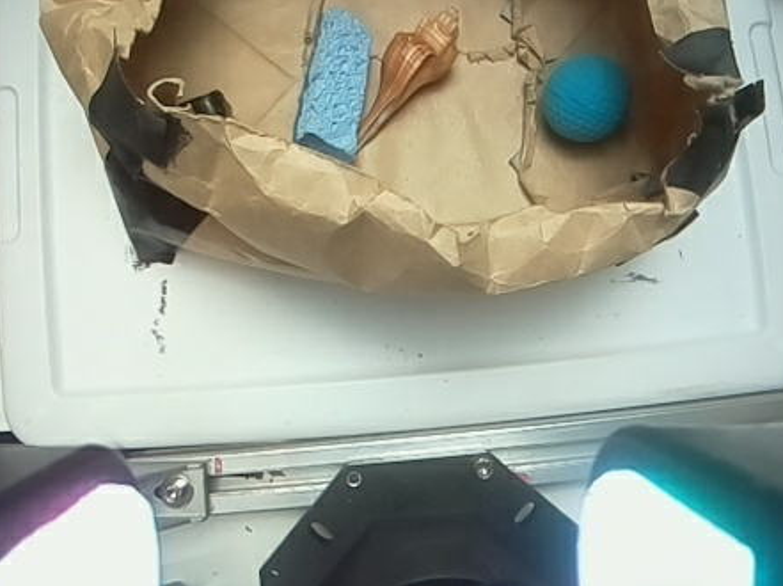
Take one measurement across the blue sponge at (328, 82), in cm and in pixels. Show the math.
True size ≈ 2.7 cm
Edge pixels: (308, 78), (365, 90)
Size in pixels = √((365 - 308)² + (90 - 78)²) = 58 px
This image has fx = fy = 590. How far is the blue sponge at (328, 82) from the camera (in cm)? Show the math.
Distance = focal length · true size / size in pixels = 590 · 2.7 / 58 = 27.5 cm
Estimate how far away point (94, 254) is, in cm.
28.4
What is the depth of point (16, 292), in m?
0.28
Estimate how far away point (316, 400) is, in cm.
27.8
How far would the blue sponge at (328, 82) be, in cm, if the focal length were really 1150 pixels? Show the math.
Distance = focal length · true size / size in pixels = 1150 · 2.7 / 58 = 53.5 cm
